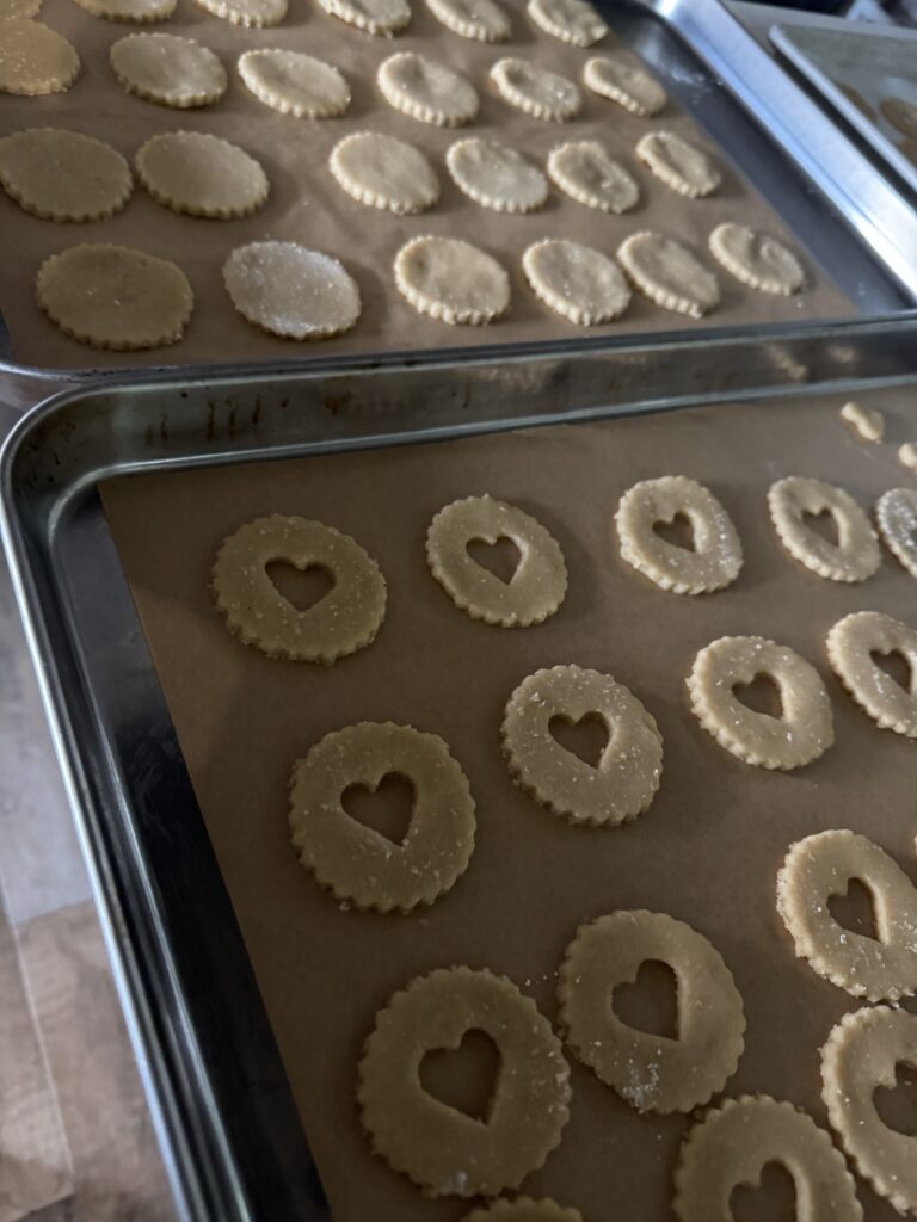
### I'm about to grab the heart-shaped cutout seen at (x=463, y=1074). How wide is it? (in metres)
0.021 m.

### What distance separates the heart-shaped cutout seen at (x=463, y=1074) from the camera?
[A] 0.381 m [B] 0.811 m
A

